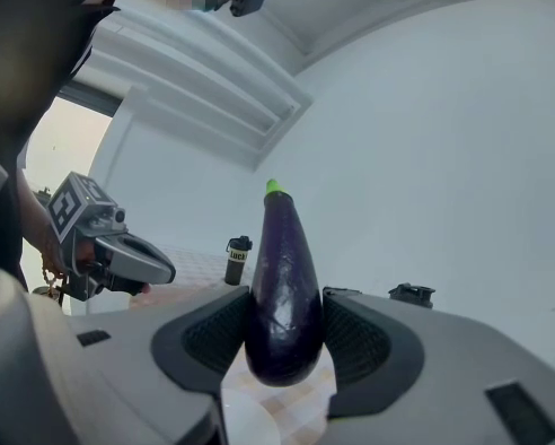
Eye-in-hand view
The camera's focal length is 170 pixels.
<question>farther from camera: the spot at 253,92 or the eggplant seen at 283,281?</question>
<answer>The spot at 253,92 lies farther out.</answer>
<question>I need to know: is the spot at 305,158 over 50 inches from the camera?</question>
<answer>no</answer>
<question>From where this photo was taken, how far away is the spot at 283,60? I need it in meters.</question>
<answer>The spot at 283,60 sits about 1.313 meters away.</answer>
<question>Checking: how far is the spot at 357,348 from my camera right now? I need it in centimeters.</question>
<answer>I'd say 7.0 centimeters.</answer>
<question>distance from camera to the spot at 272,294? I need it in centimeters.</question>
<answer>The camera is 10.3 centimeters from the spot at 272,294.</answer>
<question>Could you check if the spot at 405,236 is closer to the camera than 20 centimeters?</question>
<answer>no</answer>
